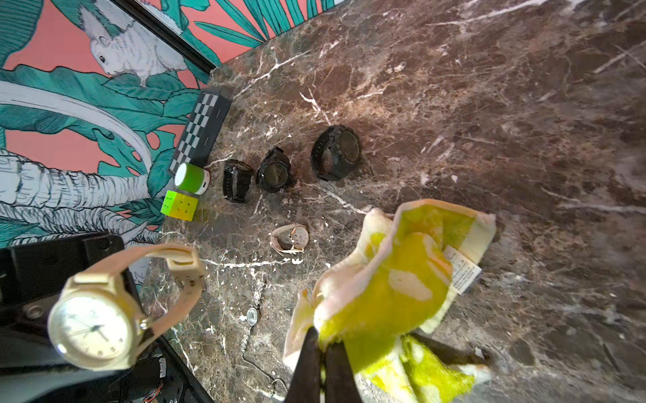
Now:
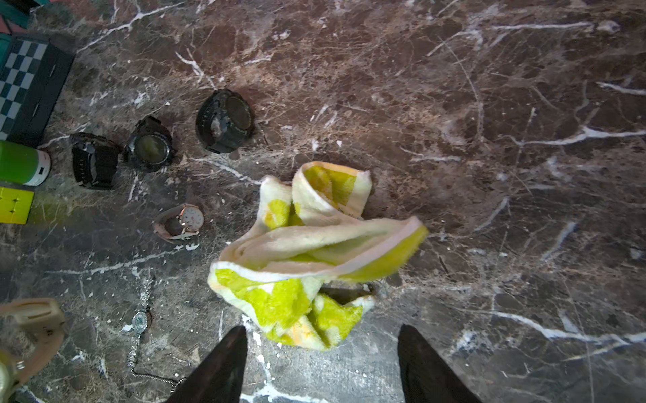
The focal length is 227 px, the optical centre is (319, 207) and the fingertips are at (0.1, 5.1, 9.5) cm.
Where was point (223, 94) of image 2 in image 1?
[337, 130]
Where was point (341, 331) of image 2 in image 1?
[442, 395]
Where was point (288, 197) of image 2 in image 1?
[391, 233]
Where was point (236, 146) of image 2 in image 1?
[343, 175]
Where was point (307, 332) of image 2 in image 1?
[402, 386]
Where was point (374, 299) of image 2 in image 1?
[491, 371]
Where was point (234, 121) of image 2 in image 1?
[344, 154]
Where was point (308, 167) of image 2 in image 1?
[418, 204]
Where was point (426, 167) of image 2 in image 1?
[584, 218]
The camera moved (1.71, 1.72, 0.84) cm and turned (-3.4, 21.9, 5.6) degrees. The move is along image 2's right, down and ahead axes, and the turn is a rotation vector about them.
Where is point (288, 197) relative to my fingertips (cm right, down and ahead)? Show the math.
In image 1: (391, 233)
Lens distortion: small, but non-square pixels can throw off triangulation
Estimated depth ~ 24.3 cm
Right of the camera ~ -3.4 cm
Down from the camera ~ -0.9 cm
Offset = (right, down, depth) - fingertips = (-3.4, -0.9, 24.3) - (0.1, 5.1, 9.5) = (-3.5, -6.0, 14.8) cm
If I closed now, would that point be between the fingertips? no
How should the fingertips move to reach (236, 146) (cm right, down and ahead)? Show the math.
In image 1: (343, 175)
Lens distortion: small, but non-square pixels can throw off triangulation
Estimated depth ~ 29.6 cm
Right of the camera ~ -10.9 cm
Down from the camera ~ -7.4 cm
Offset = (right, down, depth) - fingertips = (-10.9, -7.4, 29.6) - (0.1, 5.1, 9.5) = (-11.0, -12.5, 20.1) cm
If I closed now, would that point be between the fingertips? no
